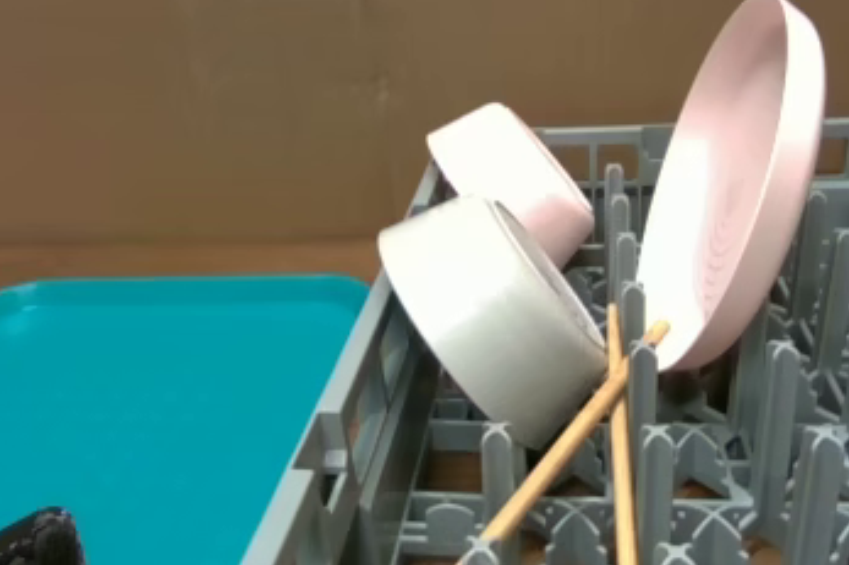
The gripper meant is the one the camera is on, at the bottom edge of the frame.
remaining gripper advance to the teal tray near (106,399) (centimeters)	32
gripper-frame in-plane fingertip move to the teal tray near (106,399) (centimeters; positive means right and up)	[-21, -20]
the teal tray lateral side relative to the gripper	left
